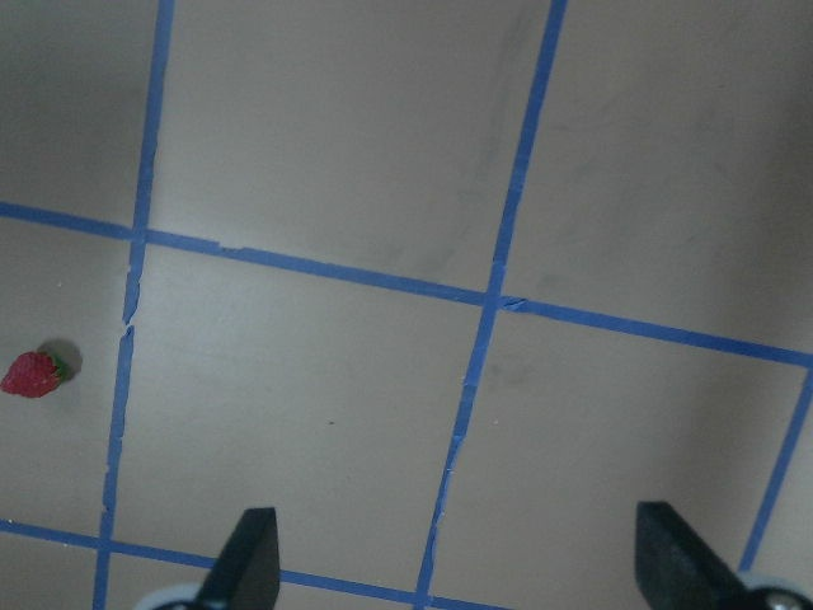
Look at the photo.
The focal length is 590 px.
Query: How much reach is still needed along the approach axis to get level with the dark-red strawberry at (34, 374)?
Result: approx. 23.2 cm
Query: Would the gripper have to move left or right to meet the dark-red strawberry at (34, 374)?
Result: left
